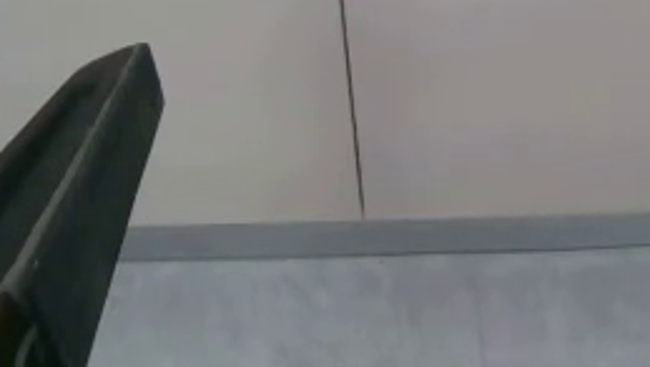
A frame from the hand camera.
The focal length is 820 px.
1. Which of the spot at (224, 240) and the spot at (628, 91) is at the greater distance from the camera?
the spot at (224, 240)
2. Estimate the camera's range to the grey tiled floor at (435, 358).
90.5 centimeters
3. I want to know how far the spot at (186, 74) is from the grey tiled floor at (435, 358).
40.5 centimeters
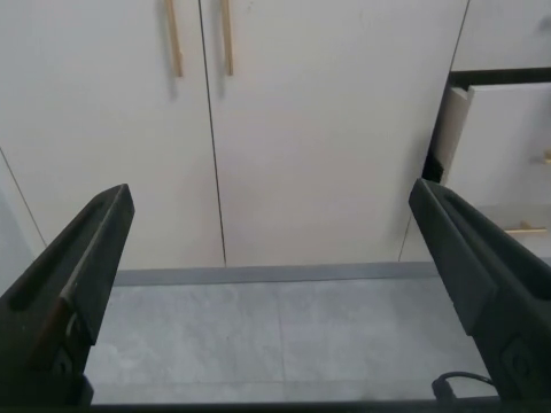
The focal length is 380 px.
4. Which of the pale cabinet doors at (218, 126) and the spot at (402, 289) is at the greater distance from the camera?
the spot at (402, 289)
5. Estimate the camera's range to the spot at (473, 106).
69.2 centimeters
6. I want to know how far the spot at (365, 248) is from the grey floor at (258, 333).
31.9 centimeters
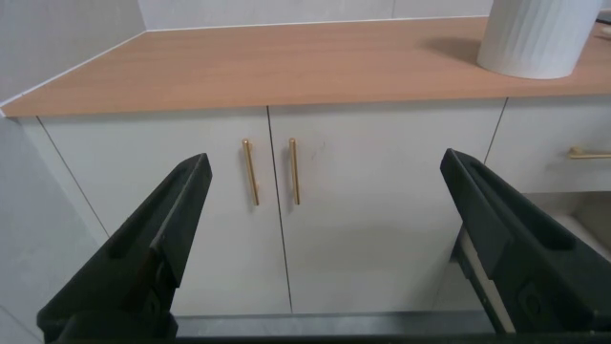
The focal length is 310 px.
7. Which of the holder at (535, 38) and the cabinet doors at (383, 210) is at the greater distance from the camera?
the cabinet doors
8. Estimate the camera's range to the spot at (299, 96).
48.3 centimeters
9. I want to know how far the holder at (535, 38) is from the spot at (179, 67).
63.2 centimeters
